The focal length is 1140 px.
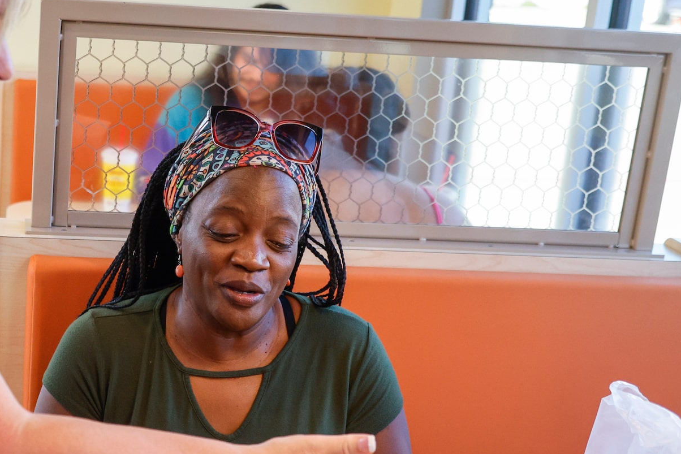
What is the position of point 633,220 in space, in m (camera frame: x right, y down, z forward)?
(0.52, -0.01, 2.09)

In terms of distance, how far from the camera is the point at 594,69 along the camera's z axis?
2078 mm

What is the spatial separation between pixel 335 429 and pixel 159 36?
2.26 feet

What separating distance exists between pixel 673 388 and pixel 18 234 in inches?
45.5

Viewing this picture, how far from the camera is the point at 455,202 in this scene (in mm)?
2152

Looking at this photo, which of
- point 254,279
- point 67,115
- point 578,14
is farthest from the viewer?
point 578,14

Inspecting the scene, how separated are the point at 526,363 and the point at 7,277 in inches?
35.0

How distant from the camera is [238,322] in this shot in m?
1.53

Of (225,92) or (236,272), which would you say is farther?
(225,92)

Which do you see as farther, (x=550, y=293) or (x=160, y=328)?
(x=550, y=293)

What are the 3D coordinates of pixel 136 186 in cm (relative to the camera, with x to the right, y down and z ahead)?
(-37, -7, 203)

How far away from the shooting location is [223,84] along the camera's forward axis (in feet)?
6.52

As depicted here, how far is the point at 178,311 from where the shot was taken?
1.61 meters

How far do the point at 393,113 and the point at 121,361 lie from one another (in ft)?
2.81

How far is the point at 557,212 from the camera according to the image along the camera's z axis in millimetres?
2133

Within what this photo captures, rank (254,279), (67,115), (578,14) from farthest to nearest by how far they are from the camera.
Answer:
(578,14) → (67,115) → (254,279)

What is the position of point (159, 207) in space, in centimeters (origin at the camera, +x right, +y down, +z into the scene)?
(-27, -3, 169)

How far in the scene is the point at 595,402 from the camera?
2019 mm

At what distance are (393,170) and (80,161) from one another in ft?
1.89

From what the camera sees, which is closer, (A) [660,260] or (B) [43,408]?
(B) [43,408]

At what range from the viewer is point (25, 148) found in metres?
3.13

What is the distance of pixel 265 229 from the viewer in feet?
5.03

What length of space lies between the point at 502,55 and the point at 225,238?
0.70 m
